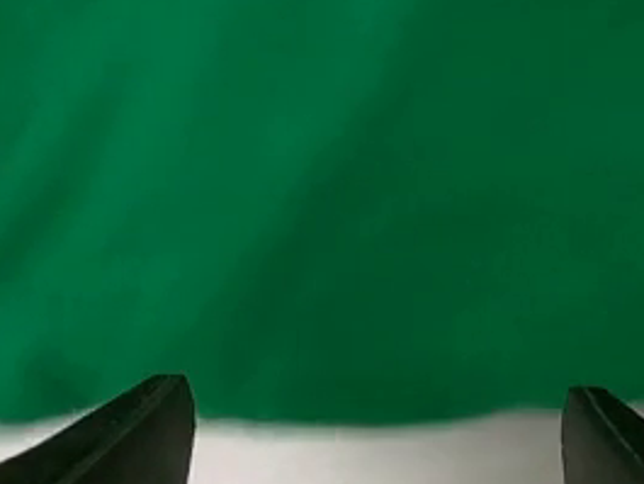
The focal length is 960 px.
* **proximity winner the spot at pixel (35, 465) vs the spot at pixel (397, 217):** The spot at pixel (35, 465).
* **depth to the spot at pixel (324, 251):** 0.214m.
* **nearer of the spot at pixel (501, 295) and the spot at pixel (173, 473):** The spot at pixel (173, 473).
